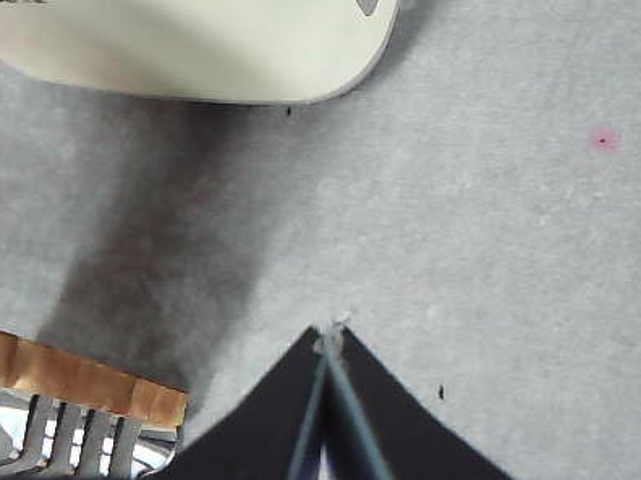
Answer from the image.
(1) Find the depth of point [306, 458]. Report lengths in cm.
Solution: 10cm.
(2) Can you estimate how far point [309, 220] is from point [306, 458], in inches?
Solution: 11in.
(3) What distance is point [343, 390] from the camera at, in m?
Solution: 0.11m.
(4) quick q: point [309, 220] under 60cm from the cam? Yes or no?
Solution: Yes.
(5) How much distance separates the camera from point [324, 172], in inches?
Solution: 14in.
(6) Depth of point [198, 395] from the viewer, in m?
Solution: 0.36m.
